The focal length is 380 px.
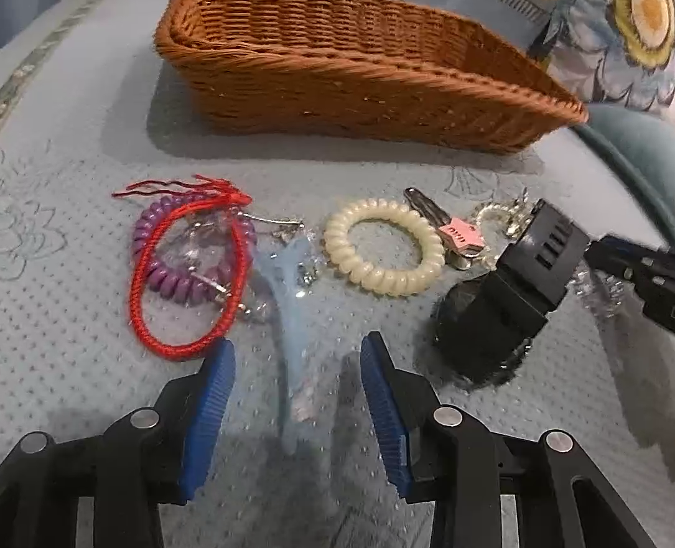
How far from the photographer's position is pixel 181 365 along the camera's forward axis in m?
0.121

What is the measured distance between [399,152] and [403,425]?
18.8 cm

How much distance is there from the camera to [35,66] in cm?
24.2

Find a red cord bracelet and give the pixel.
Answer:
(137, 303)

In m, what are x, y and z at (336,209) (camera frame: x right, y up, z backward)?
(0.000, 0.031, -0.184)

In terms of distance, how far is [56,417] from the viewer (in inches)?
3.80

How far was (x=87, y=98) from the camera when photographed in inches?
8.30

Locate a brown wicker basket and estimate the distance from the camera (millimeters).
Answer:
[351,70], 158 millimeters

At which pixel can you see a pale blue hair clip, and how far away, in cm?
(292, 319), 14.1 cm

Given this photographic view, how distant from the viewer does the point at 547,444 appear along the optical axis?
0.068 metres

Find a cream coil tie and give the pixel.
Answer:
(382, 254)

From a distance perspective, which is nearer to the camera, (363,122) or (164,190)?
(164,190)

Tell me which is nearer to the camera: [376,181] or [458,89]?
[458,89]

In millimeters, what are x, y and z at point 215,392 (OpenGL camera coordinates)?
(-31, -31, -93)

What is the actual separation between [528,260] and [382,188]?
0.108 metres

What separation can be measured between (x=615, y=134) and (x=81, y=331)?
1.831 ft

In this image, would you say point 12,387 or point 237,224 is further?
point 237,224

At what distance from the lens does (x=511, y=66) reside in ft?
0.920

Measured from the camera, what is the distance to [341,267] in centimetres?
15.7

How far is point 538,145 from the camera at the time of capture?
0.309 metres

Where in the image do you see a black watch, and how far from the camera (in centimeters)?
(506,306), 11.1 centimeters

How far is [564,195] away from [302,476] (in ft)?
0.884
